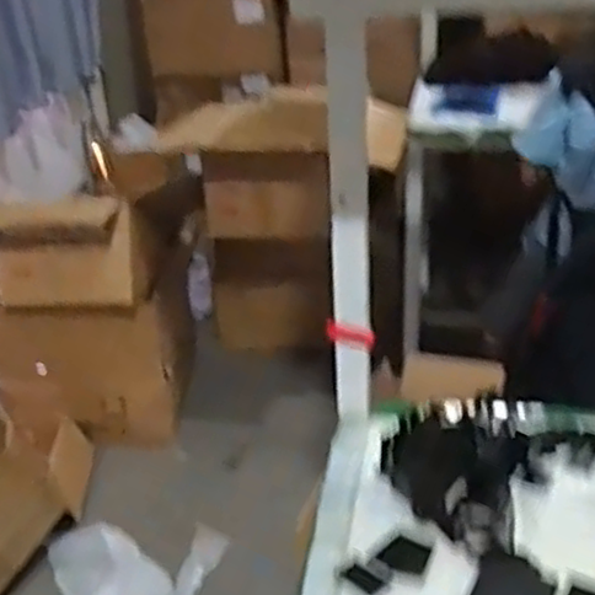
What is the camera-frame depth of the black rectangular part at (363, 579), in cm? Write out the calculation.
Opposite edges: (345, 566), (381, 590)
True span parallel to the image plane: about 4.4 cm
Span in the image = sqrt((381 - 345)^2 + (590 - 566)^2) = 43 px
Focal length: about 870 px
Distance from the camera = focal length * true span / span in the image = 870 * 4.4 / 43 = 89.0 cm
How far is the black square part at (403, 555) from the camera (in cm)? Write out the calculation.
Opposite edges: (376, 552), (424, 572)
True span parallel to the image plane: about 5.5 cm
Span in the image = sqrt((424 - 376)^2 + (572 - 552)^2) = 52 px
Distance from the camera = focal length * true span / span in the image = 870 * 5.5 / 52 = 92.0 cm
